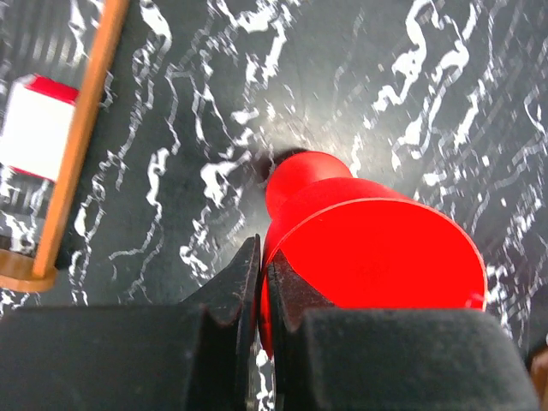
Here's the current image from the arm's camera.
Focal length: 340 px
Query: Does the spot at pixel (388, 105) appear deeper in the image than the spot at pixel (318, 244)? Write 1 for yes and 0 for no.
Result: 1
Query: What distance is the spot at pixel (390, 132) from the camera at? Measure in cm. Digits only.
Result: 30.8
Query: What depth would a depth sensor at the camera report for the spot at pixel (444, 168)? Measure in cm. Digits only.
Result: 31.9
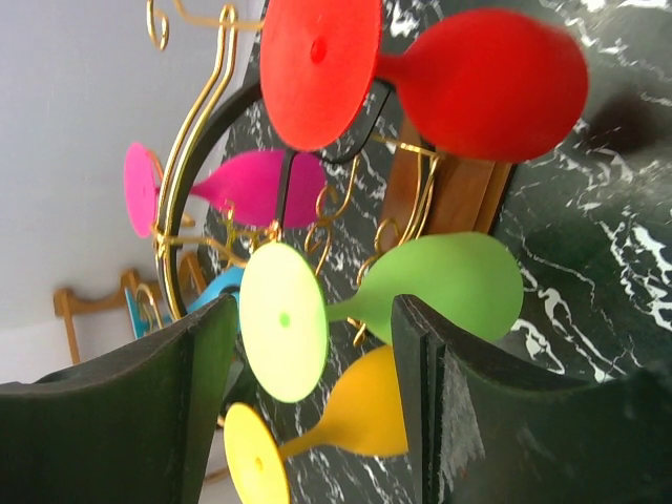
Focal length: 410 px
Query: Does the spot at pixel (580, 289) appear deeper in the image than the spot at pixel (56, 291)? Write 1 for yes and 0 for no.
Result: 0
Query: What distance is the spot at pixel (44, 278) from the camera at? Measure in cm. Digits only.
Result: 86.8
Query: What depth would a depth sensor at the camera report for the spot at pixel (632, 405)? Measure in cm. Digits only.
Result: 4.0
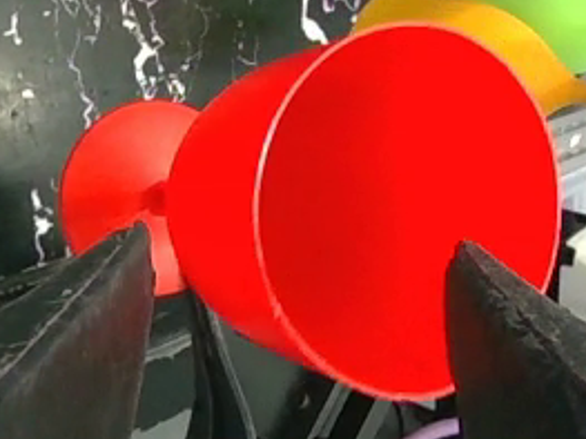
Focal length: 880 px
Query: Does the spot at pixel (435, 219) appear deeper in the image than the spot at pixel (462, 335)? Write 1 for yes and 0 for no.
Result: 1
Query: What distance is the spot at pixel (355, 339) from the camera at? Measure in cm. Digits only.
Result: 21.5
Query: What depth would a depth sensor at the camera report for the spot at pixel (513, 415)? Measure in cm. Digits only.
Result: 10.0
